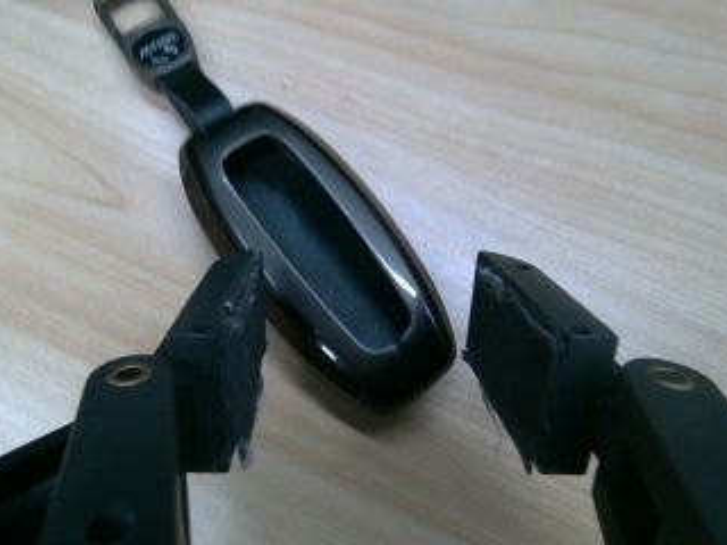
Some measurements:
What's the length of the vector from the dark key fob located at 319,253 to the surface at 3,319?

3.3in

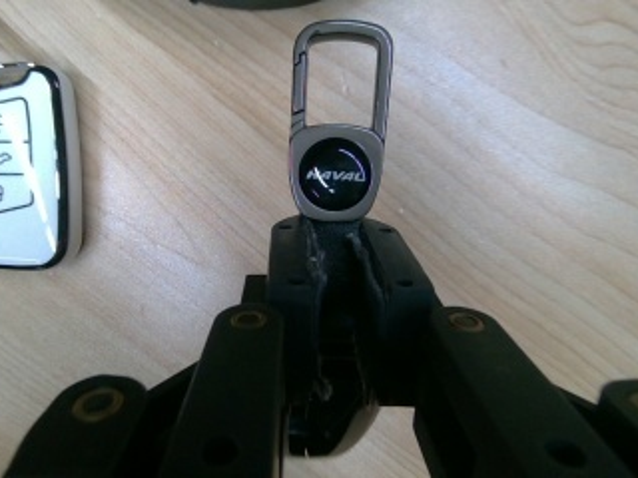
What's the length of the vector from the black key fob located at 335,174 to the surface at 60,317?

5.2in

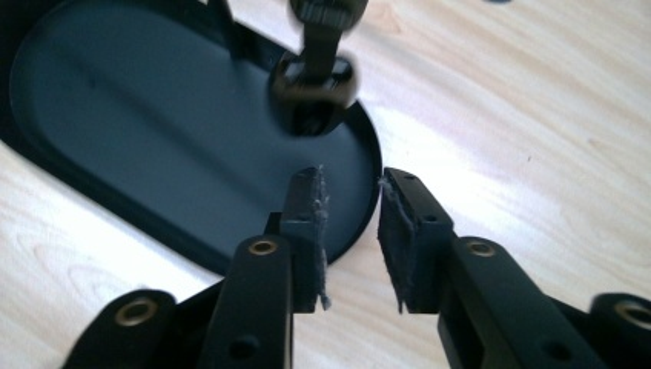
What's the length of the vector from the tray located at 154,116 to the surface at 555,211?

12.3in

